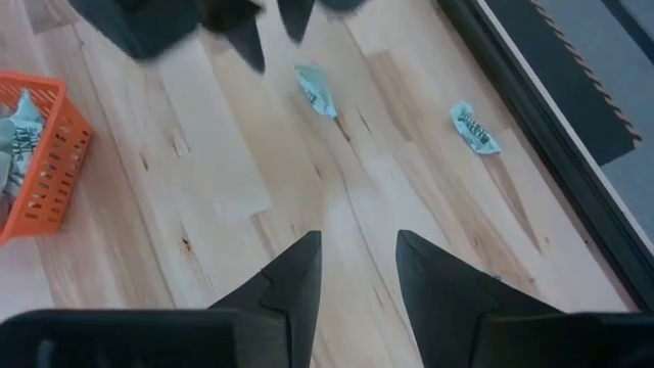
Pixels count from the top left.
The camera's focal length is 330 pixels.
Query: Before grasping, the arm should get the bright orange plastic bin seen at (46, 189) into the image centre. Should the camera yaw right or left?
Result: left
Query: If you covered the half of the photo that doesn't show the bright orange plastic bin seen at (46, 189), which half would stay visible, right or left?
Result: left
